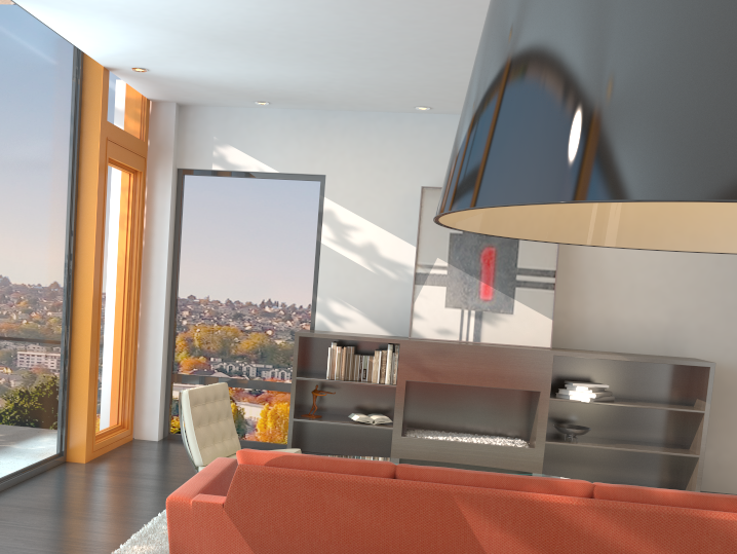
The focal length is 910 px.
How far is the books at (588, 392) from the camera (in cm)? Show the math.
Edge pixels: (556, 393), (612, 392)
Real size ≈ 46.2 cm
Apparent size = √((612 − 556)² + (393 − 392)²) = 56 px
Depth = focal length × real size ÷ apparent size = 910 × 46.2 ÷ 56 = 750.8 cm
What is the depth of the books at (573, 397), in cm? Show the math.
Edge pixels: (556, 394), (614, 399)
Real size ≈ 49.4 cm
Apparent size = √((614 − 556)² + (399 − 394)²) = 58 px
Depth = focal length × real size ÷ apparent size = 910 × 49.4 ÷ 58 = 775.1 cm
